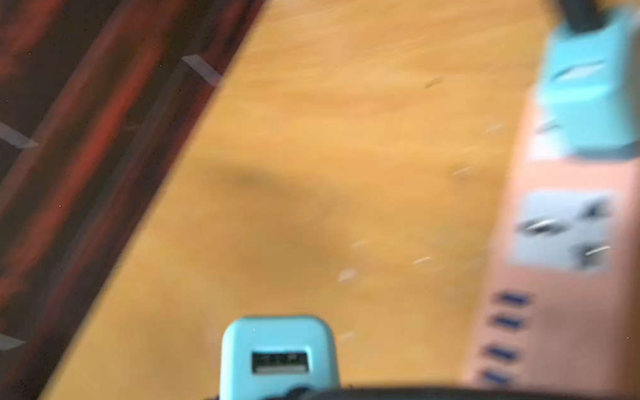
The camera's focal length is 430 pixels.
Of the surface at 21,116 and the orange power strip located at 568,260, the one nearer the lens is the orange power strip located at 568,260.
